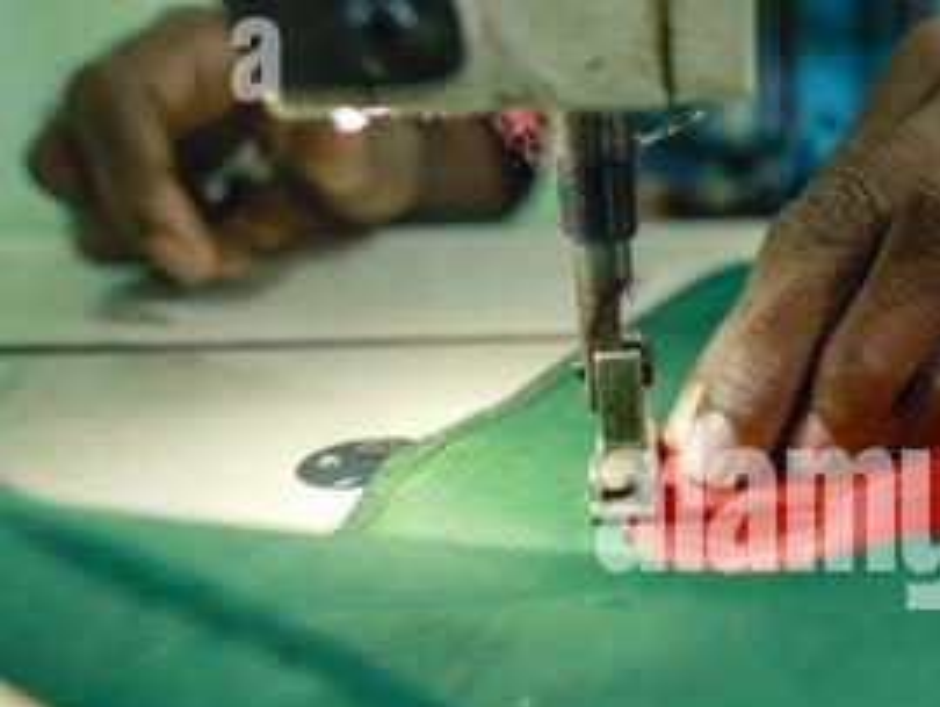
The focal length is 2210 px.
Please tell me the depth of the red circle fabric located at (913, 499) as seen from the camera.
about 46.4 centimetres
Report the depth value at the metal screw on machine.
about 50.2 centimetres
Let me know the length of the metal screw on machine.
about 2.6 centimetres
